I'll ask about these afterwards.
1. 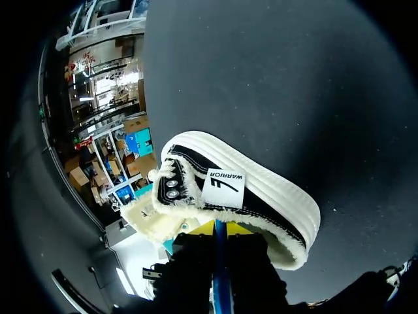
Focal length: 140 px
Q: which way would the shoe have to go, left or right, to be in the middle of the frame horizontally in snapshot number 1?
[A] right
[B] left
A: B
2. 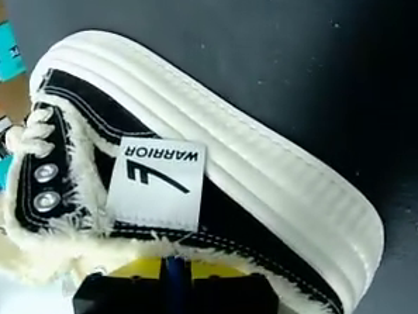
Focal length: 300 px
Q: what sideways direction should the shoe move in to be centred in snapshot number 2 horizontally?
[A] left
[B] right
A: B
